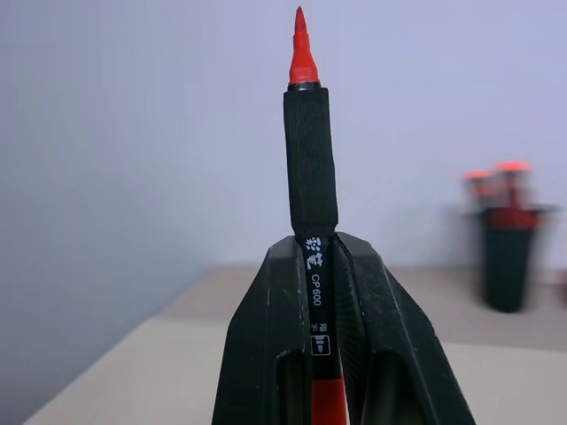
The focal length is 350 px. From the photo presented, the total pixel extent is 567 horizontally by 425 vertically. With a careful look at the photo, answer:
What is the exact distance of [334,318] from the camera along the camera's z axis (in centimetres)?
9.1

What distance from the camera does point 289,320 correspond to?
6.3cm

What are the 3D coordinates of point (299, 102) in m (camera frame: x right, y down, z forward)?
(0.004, -0.031, 0.099)

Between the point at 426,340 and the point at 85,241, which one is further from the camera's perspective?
the point at 85,241

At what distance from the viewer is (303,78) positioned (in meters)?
0.10

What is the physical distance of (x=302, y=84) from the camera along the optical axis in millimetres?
100

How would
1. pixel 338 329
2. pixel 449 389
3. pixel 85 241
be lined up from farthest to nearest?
pixel 85 241, pixel 338 329, pixel 449 389

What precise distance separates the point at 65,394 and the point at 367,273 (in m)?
0.45

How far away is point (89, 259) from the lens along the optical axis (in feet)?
2.66

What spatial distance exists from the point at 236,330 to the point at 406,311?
0.03m

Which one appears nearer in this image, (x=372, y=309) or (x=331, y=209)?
(x=372, y=309)

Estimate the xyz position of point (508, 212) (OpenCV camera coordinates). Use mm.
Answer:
(265, -1, 414)

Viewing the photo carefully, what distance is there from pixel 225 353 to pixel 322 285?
3.8 cm

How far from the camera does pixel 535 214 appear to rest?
0.42 meters

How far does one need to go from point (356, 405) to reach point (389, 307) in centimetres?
2.0

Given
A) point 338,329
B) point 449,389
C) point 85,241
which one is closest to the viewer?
point 449,389

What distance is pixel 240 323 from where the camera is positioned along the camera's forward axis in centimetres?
6.6

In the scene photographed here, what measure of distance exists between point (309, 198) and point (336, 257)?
0.02m

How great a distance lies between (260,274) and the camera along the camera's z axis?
0.08m

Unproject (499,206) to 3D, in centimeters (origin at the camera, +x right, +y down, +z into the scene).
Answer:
(25.7, -0.9, 41.9)

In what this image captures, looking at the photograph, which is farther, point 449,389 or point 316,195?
point 316,195

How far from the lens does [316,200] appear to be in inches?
3.79
